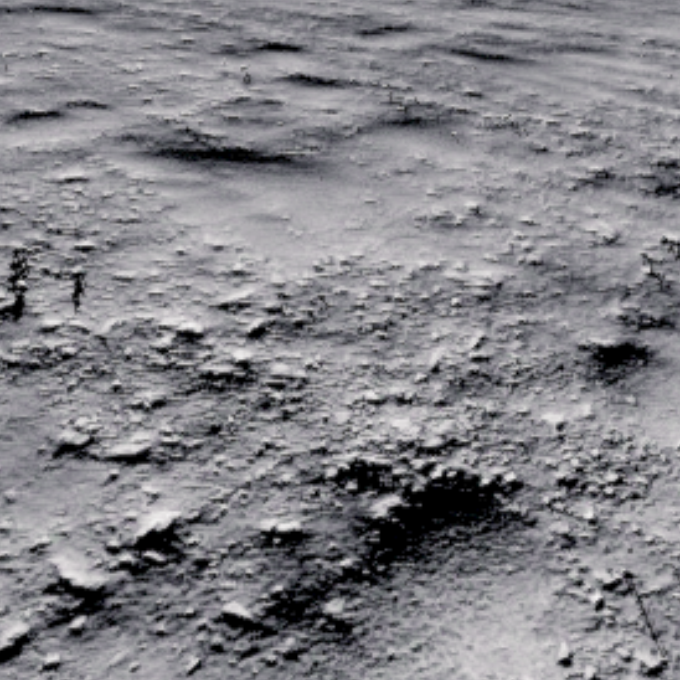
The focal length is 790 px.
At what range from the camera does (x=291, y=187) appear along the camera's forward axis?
15.7 feet

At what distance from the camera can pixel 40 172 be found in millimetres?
4670

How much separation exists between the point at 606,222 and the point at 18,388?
133 inches

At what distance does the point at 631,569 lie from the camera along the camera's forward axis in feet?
8.72

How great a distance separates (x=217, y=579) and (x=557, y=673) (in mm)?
978

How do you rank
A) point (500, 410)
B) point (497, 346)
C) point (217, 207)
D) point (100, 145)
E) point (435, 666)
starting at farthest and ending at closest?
point (100, 145), point (217, 207), point (497, 346), point (500, 410), point (435, 666)

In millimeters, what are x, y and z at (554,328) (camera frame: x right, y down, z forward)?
(1019, -70, 3746)

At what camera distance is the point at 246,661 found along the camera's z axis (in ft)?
7.65

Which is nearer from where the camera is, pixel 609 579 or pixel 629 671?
pixel 629 671

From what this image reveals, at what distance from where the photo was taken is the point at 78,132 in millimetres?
5225

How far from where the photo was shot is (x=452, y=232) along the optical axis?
176 inches

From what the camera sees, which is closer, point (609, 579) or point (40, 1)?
point (609, 579)

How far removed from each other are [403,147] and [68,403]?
3241 millimetres

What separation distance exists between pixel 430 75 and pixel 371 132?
1.80 meters

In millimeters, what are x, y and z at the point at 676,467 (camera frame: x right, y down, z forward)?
(1270, 457, 3055)

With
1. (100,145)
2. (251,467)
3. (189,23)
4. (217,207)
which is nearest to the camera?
(251,467)

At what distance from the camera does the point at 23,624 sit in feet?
7.81

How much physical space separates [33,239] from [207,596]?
2.27 metres

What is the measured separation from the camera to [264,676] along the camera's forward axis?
2302 millimetres

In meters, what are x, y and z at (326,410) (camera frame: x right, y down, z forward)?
(-0.04, 0.24, 3.14)

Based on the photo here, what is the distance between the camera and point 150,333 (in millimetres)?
3461

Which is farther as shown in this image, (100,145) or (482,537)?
(100,145)

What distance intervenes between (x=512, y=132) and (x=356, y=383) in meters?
3.51
